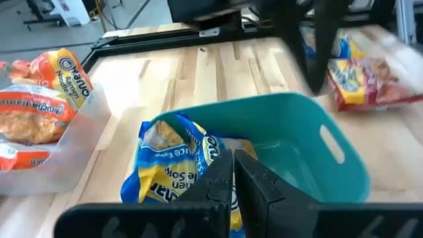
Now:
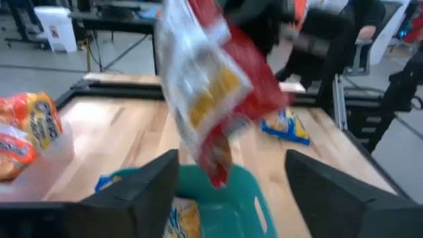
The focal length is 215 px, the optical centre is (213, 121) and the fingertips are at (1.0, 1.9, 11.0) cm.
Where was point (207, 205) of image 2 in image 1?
[262, 144]
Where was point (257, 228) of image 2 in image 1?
[327, 160]
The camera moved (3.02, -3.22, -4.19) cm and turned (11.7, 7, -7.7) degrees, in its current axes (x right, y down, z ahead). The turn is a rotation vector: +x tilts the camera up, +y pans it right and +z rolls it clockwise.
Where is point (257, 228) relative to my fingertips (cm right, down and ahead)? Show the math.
Match in image 1: (327, 160)
Lens distortion: small
Without the rotation = (327, 160) rotated by (-11.7, -7, 7.7) degrees = (292, 218)
Parallax in x = 292 - 257 = 35 px
Pixels from centre = 292 - 213 = 79 px
Depth = (focal length * move right - pixels from centre * move ahead) / parallax = (215 * 3.02 - 79 * (-4.19)) / 35 = (649.3 - (-331.01)) / 35 = 980.31 / 35 = 28.0 cm
Right of the camera ≈ 5.8 cm
Down from the camera ≈ 14.1 cm
Offset = (right, down, depth) - fingertips = (5.8, 14.1, 28.0) - (1.0, 1.9, 11.0) = (4.8, 12.2, 17.0) cm
If I closed now, would that point be between the fingertips? no
